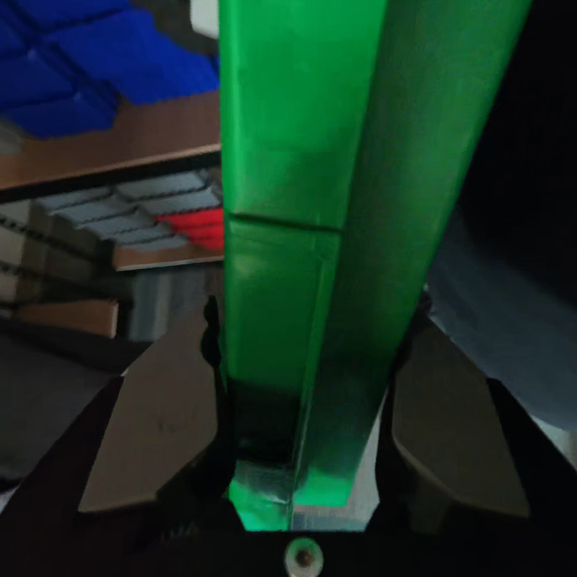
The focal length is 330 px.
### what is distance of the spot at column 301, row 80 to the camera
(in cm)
Estimated at 6.2 cm.

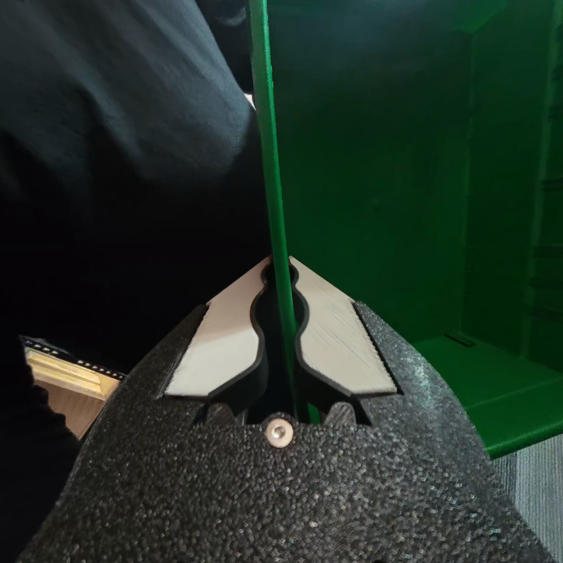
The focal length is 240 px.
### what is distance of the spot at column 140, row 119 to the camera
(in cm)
Estimated at 15.7 cm.

